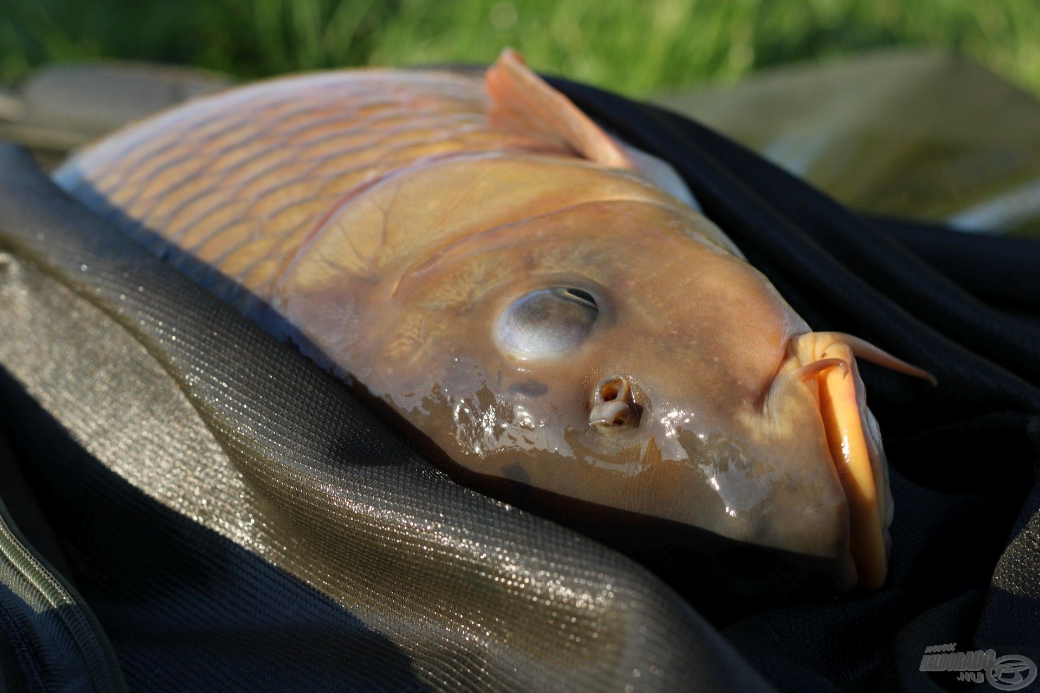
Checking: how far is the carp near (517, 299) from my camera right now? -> 34.1 cm
